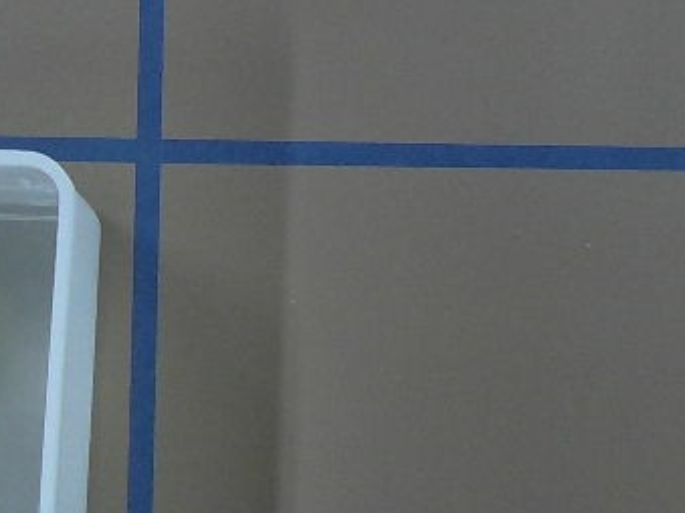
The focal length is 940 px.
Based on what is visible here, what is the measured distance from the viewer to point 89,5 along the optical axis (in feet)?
1.24

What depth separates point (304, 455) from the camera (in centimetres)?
38.6

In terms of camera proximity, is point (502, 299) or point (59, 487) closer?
point (59, 487)

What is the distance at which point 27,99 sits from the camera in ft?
1.24

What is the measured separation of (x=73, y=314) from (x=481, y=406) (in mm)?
174

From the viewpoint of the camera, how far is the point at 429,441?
0.39 m

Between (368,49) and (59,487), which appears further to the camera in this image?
(368,49)

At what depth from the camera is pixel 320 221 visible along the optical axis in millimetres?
386

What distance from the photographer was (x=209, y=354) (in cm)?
38.3

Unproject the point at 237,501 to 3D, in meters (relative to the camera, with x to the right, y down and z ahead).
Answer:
(-0.042, 0.098, 0.384)

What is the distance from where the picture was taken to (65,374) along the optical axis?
295 millimetres

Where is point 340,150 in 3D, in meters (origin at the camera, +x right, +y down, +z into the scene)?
(-0.001, -0.044, 0.387)

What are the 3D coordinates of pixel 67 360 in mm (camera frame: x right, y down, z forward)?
(-84, 32, 292)

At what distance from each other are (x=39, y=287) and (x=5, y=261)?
0.02m

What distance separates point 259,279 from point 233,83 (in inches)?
3.20

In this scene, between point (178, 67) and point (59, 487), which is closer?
point (59, 487)

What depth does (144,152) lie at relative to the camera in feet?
1.25

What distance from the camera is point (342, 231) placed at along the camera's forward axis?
387mm

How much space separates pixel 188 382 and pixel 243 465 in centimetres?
4.0

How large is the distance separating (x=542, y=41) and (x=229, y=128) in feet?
0.45

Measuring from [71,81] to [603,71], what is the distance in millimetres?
222
